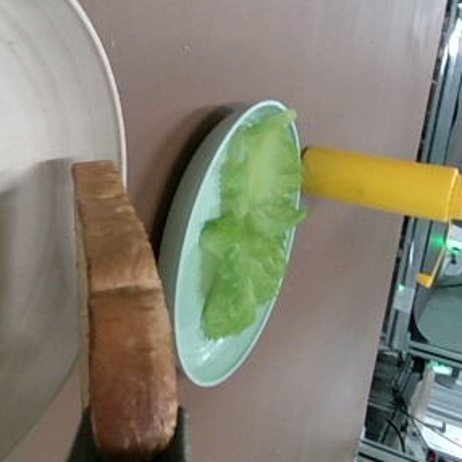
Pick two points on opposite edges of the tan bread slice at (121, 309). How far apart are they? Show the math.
Actual size: about 1.8 cm
Endpoints: (81, 312), (165, 306)
Size in the image = sqrt((165 - 81)^2 + (312 - 306)^2) = 84 px
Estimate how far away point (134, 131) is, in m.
0.332
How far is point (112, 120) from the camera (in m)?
0.273
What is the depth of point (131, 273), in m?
0.145
